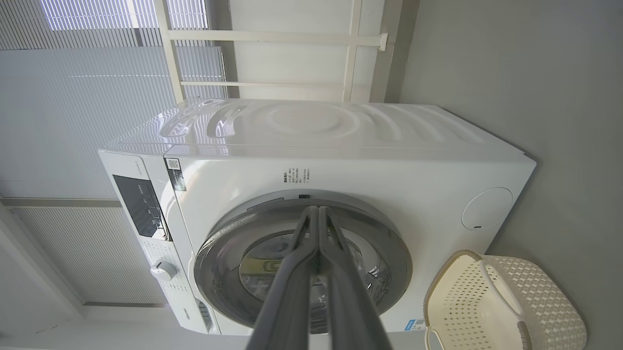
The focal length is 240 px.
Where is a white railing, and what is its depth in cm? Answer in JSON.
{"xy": [349, 39], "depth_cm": 98.1}
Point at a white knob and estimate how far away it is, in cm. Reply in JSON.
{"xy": [163, 270], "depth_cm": 50.8}
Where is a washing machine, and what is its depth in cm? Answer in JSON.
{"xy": [219, 170], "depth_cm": 38.7}
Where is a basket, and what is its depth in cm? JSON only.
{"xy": [518, 311], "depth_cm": 32.6}
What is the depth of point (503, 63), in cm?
50.1
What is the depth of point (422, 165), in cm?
39.3
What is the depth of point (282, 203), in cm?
38.8
